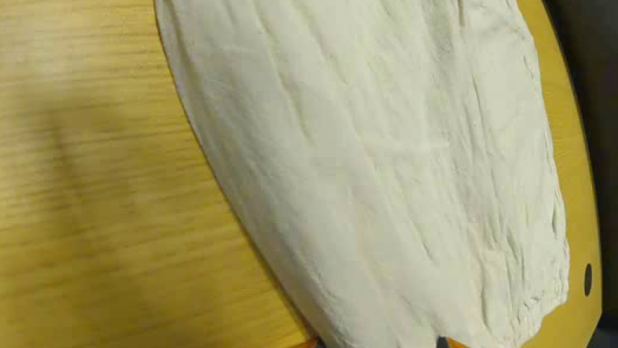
The point at (86, 266) sits 9.6 cm from the camera.
The point at (139, 67) sits 11.4 cm from the camera.
The point at (395, 343) sits 14.6 cm from the camera.
The point at (135, 97) sits 11.2 cm from the camera.
The point at (222, 127) sits 12.6 cm from the camera.
The point at (73, 191) sits 9.7 cm from the camera.
